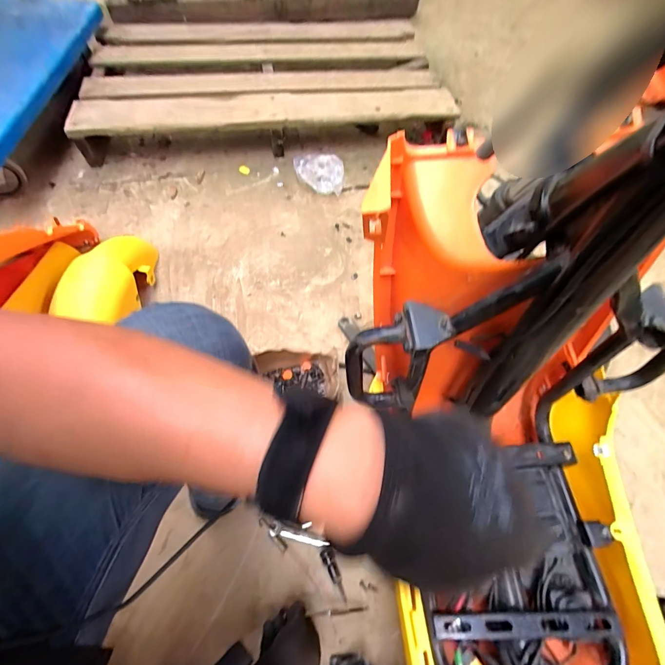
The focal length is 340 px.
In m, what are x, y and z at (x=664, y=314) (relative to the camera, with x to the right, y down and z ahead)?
(0.287, -0.016, 0.295)

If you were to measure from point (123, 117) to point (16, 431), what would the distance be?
105.6cm

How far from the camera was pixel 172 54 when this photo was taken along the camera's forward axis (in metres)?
1.153

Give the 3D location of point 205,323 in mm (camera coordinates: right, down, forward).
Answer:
(-101, -7, 269)

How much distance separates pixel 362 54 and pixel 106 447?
4.968ft

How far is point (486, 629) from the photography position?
0.377m

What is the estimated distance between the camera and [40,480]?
9.31 inches

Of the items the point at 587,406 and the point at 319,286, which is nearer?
the point at 587,406

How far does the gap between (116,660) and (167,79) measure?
1350 mm

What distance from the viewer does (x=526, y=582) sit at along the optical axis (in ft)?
1.380

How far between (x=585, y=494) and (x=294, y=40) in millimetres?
1484

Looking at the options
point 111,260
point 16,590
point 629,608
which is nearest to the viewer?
point 16,590

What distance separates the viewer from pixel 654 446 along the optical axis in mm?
720

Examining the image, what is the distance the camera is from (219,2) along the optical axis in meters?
1.200

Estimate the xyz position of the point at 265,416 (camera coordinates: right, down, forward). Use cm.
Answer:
(-3.1, 3.8, 15.6)

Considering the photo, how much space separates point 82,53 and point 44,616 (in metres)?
1.560

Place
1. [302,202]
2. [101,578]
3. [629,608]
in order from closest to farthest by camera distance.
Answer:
[101,578], [629,608], [302,202]

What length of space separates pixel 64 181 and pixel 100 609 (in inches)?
43.62

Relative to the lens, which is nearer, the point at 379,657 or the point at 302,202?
the point at 379,657

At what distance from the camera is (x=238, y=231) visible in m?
0.931

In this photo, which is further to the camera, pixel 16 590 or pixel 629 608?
pixel 629 608

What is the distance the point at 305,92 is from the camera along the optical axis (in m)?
1.046

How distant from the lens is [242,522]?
23.75 inches
